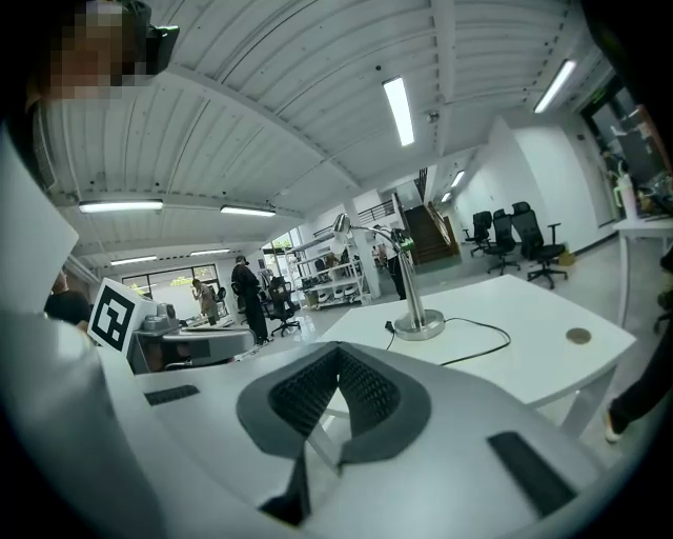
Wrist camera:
Q: The spot at pixel column 210, row 154 is how far from the camera?
A: 152 centimeters.
Q: Which has more distance from the camera: the spot at pixel column 376, row 405 or the spot at pixel column 264, row 125?
A: The spot at pixel column 264, row 125.
Q: How much distance separates the camera from the spot at pixel column 274, row 227?
A: 466 centimeters.
Q: What is the depth value of the spot at pixel column 476, row 194?
A: 312 centimeters.
